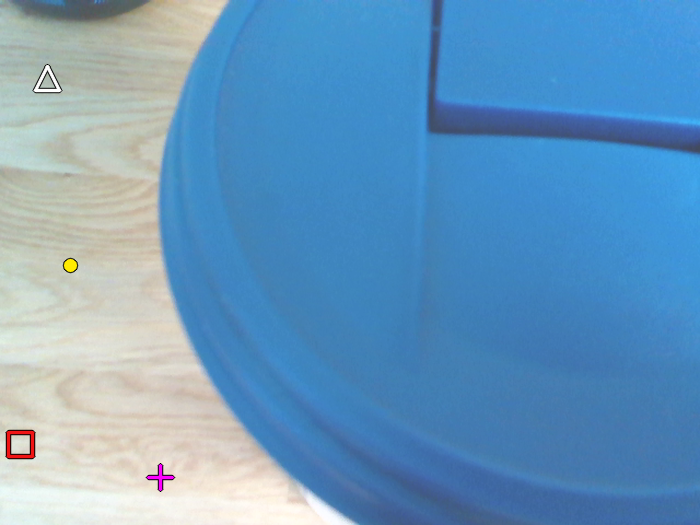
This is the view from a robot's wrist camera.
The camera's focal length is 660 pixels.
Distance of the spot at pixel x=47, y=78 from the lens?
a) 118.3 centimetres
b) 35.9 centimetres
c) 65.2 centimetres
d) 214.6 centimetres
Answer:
b
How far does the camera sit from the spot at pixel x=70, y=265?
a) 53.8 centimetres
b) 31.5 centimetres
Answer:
b
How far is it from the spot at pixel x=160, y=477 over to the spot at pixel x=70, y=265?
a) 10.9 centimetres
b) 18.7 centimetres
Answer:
a
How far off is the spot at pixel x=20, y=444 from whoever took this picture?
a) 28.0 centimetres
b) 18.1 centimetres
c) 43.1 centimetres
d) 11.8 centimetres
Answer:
a
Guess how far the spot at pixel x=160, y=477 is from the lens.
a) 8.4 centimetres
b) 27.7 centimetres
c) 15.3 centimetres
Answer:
b
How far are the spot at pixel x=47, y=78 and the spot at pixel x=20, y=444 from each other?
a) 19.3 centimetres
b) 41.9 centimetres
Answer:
a
